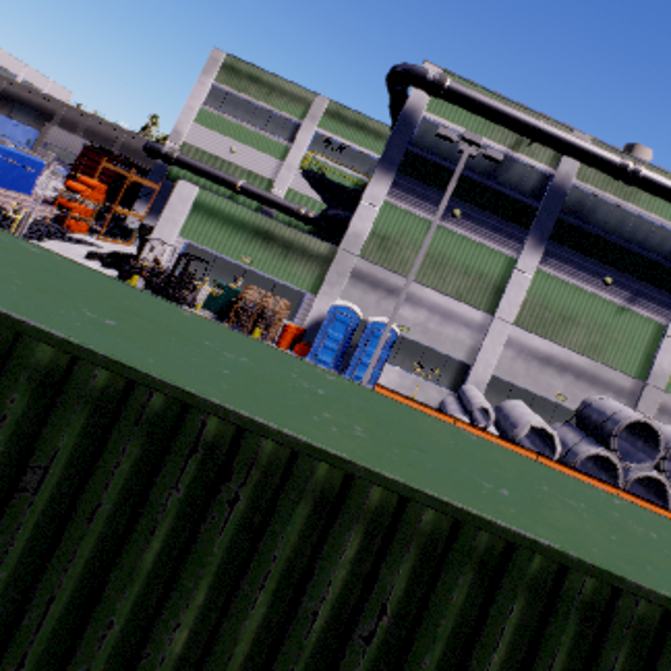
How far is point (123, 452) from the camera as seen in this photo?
3040 millimetres

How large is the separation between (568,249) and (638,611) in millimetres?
29780

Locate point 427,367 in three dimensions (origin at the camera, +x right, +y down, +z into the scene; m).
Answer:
(4.47, 1.43, 31.60)

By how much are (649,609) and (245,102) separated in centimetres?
4907

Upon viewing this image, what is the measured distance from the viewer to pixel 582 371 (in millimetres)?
30686

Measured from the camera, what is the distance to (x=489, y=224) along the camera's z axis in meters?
30.7

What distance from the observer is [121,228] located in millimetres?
47434

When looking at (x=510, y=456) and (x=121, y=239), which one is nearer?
(x=510, y=456)

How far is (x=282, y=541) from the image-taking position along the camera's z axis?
298 centimetres

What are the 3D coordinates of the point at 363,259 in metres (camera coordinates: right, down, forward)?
(1.42, -3.66, 31.52)

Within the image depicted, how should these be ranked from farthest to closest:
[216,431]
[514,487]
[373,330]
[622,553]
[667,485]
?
1. [373,330]
2. [667,485]
3. [514,487]
4. [622,553]
5. [216,431]

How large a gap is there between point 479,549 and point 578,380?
29.9 meters

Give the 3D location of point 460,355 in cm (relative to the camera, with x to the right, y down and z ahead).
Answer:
(601, 87, 3127)

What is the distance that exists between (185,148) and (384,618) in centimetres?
4884

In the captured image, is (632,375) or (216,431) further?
(632,375)

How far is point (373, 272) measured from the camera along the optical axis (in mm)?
31489

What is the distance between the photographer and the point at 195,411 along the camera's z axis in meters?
3.00

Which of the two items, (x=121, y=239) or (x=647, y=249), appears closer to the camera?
(x=647, y=249)

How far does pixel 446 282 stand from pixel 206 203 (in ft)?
38.8

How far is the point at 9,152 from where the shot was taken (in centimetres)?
3394

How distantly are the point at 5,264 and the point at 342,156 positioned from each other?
45.1 meters

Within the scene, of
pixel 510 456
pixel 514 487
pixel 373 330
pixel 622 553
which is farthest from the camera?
pixel 373 330

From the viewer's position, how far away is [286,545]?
9.84ft
